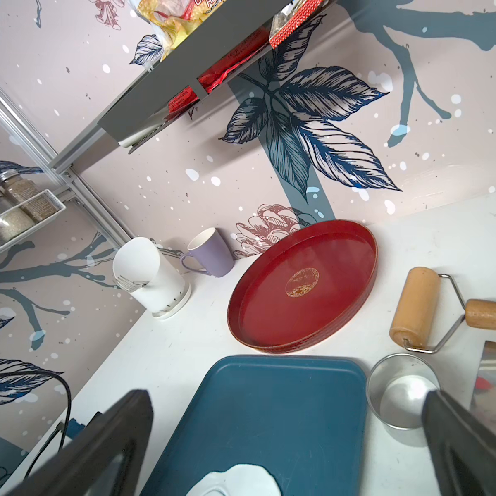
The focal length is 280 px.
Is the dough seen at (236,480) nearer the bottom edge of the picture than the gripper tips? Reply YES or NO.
YES
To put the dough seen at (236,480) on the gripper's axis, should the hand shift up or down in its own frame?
down
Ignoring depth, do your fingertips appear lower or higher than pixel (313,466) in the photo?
higher
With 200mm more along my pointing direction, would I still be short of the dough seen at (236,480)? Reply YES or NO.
NO
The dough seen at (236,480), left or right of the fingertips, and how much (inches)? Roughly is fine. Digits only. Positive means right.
-2
